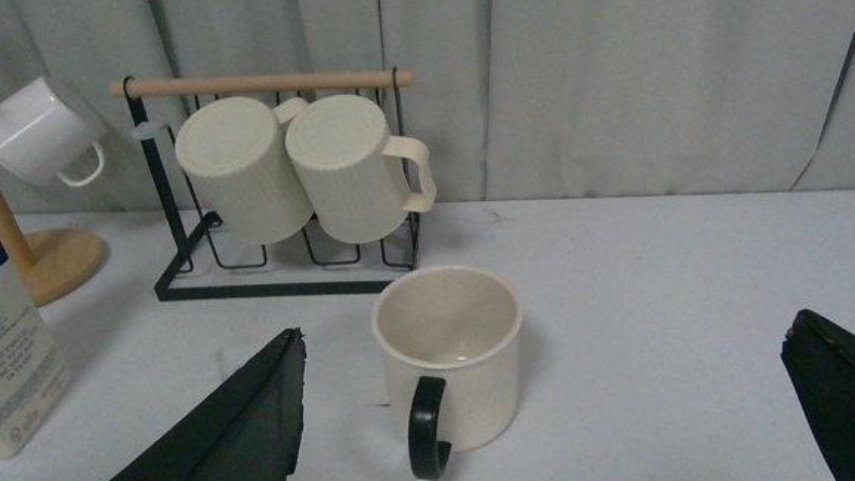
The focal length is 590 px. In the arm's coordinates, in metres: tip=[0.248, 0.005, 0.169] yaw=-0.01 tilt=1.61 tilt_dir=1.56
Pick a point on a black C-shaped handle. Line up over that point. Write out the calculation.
Black C-shaped handle: at (425, 424)
Spot straight below the gripper: below the picture
Error right in the picture: about -0.041 m
Error up in the picture: about 0.147 m
Picture right, in the arm's axes = (cos(yaw), sin(yaw)) = (cos(-0.01), sin(-0.01)) = (1.000, -0.010)
Picture up, in the arm's axes = (-sin(yaw), cos(yaw)) = (0.010, 1.000)
Move = error right * picture right + error up * picture up = -0.041 * (1.000, -0.010) + 0.147 * (0.010, 1.000) = (-0.040, 0.147) m
Target = tip + move = (0.248, 0.005) + (-0.040, 0.147) = (0.208, 0.152) m
Length of the move = sqrt((-0.040)^2 + 0.147^2) = 0.152 m
Lined up before the move (within 0.02 m)? 0.152 >= 0.02, so no
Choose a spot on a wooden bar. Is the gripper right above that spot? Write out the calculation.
Wooden bar: at (267, 85)
Spot straight below the gripper: below the picture
Error right in the picture: about -0.183 m
Error up in the picture: about 0.392 m
Picture right, in the arm's axes = (cos(yaw), sin(yaw)) = (cos(-0.01), sin(-0.01)) = (1.000, -0.010)
Picture up, in the arm's axes = (-sin(yaw), cos(yaw)) = (0.010, 1.000)
Move = error right * picture right + error up * picture up = -0.183 * (1.000, -0.010) + 0.392 * (0.010, 1.000) = (-0.179, 0.394) m
Target = tip + move = (0.248, 0.005) + (-0.179, 0.394) = (0.069, 0.399) m
Length of the move = sqrt((-0.179)^2 + 0.394^2) = 0.433 m
Lined up (within 0.02 m)? 0.433 >= 0.02, so no
